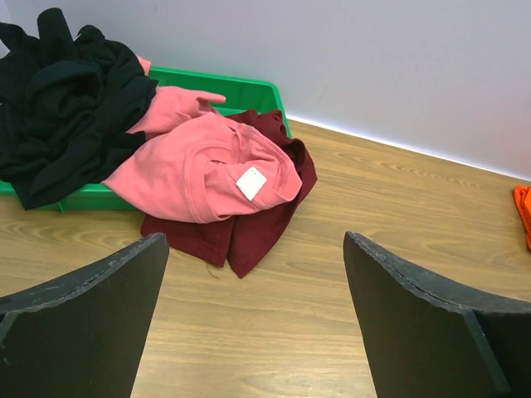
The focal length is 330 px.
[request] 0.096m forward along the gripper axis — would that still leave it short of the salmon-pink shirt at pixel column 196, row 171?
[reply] Yes.
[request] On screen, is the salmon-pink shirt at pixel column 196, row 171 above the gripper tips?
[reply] Yes.
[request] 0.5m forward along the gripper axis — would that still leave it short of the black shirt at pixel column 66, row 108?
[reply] No.
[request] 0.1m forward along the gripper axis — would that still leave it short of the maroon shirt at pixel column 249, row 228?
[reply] Yes.
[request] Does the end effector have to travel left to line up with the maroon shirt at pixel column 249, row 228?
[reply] Yes.
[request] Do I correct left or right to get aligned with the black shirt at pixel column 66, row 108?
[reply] Left, I think.
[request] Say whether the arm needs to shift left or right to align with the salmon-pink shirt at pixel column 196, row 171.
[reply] That's left.
